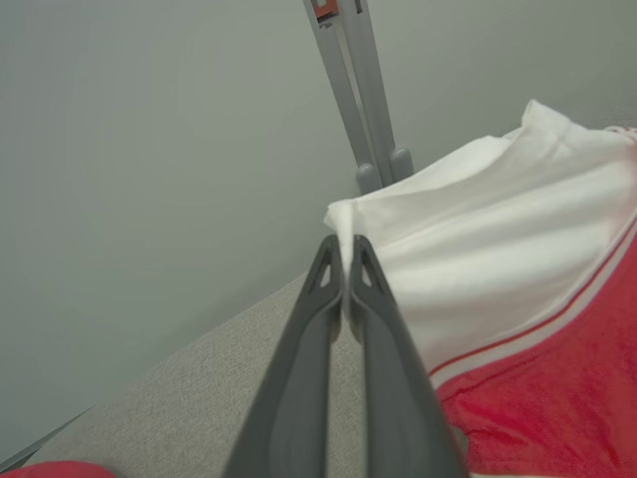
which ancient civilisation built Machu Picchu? The Inca
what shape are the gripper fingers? They're long and taper to narrow tips.
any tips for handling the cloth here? Pinch an edge and lift slowly.
What's the camera's distance to the grey upright post @ column 370, row 94 in inches? A rough figure will do. About 19 inches.
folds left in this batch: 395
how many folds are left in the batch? There are 395 folds left.
What is the depth value of the spot at pixel column 298, row 159 in inches? A rough figure will do. About 20 inches.
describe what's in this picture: A grey two-fingered gripper is at a piece of white and red fabric on a speckled grey surface, with grey metal posts and a plain wall behind.
